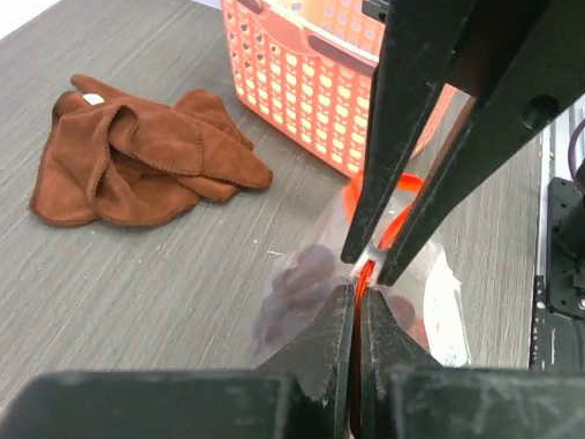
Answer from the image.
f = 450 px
Query: What size is the brown cloth along its longest edge?
Result: approximately 23.5 cm
